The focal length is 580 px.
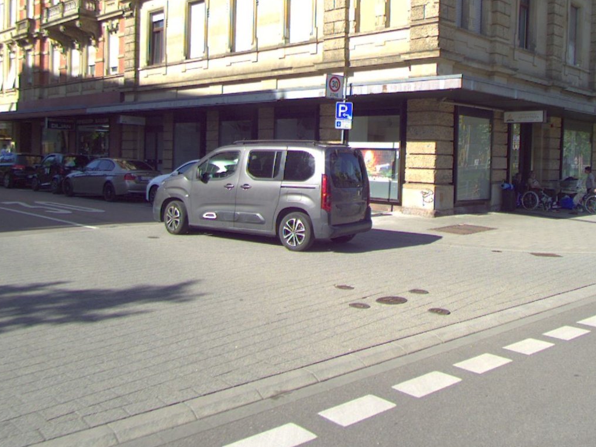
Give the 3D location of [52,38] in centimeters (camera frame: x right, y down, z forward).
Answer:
(-1334, -962, 3085)

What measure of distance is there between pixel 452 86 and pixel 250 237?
5.86 meters

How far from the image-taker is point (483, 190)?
1744 centimetres

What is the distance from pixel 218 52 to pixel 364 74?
709 centimetres

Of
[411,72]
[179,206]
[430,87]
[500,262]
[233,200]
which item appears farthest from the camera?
[411,72]

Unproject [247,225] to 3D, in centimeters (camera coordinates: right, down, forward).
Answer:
(-89, 2, 1028)

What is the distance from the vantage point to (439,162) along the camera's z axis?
15.5 metres

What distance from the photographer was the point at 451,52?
15.2m

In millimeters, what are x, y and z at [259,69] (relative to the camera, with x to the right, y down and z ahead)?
(-1322, -5128, 19852)

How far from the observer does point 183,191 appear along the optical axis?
11.0 m

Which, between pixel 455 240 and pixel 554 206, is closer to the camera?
pixel 455 240

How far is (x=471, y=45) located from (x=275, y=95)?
5.90m

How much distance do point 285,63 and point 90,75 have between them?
1364cm

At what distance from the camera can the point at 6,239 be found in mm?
10114

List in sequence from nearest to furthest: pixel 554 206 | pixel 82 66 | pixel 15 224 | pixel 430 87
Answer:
pixel 15 224, pixel 430 87, pixel 554 206, pixel 82 66

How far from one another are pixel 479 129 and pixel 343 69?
180 inches

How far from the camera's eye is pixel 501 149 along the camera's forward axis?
1780 centimetres

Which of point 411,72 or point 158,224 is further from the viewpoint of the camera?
point 411,72

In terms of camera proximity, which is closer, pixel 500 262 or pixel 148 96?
pixel 500 262

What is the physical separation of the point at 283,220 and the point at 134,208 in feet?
25.8

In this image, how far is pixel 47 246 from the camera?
9509 mm

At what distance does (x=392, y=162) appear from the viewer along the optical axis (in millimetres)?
16570

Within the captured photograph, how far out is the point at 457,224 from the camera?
13.9m
